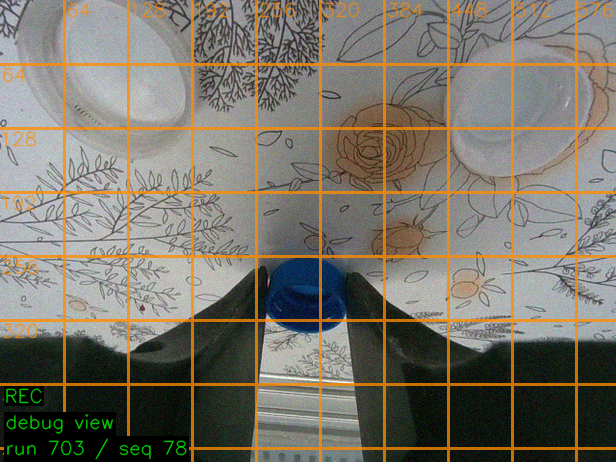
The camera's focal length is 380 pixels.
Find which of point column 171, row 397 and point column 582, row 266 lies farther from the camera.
point column 582, row 266
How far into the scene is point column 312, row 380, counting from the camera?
20.5 centimetres
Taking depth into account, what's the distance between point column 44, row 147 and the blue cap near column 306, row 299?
10.3 centimetres
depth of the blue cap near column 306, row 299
14.8 centimetres
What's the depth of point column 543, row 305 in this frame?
15.4 centimetres
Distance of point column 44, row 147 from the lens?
12.0 centimetres
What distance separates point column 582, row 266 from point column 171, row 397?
14.8 centimetres
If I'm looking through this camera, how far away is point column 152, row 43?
9.7 centimetres
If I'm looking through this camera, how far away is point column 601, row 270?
13.9 centimetres
